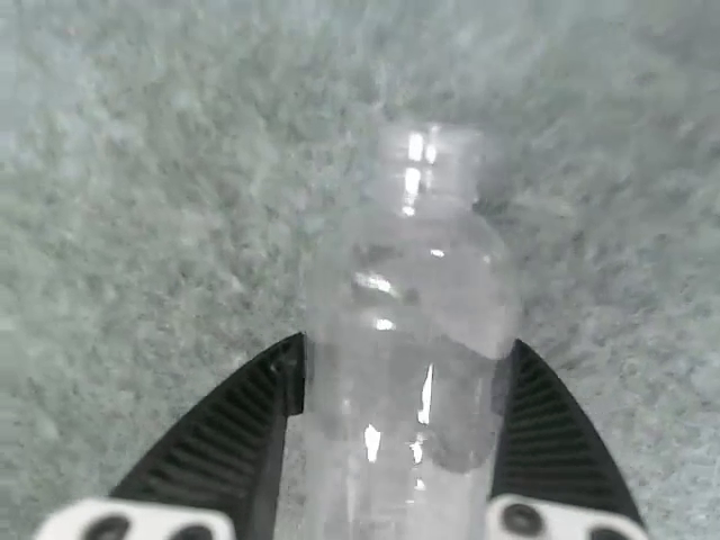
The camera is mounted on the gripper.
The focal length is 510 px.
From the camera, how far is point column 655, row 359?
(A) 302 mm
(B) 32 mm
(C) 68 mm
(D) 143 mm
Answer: D
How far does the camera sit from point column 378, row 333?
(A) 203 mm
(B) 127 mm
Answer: B
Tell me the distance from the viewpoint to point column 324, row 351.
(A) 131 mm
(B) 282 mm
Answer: A
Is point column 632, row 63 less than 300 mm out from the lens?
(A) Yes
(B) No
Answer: A
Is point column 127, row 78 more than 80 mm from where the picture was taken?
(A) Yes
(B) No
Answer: A
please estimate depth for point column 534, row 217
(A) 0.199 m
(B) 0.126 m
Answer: B
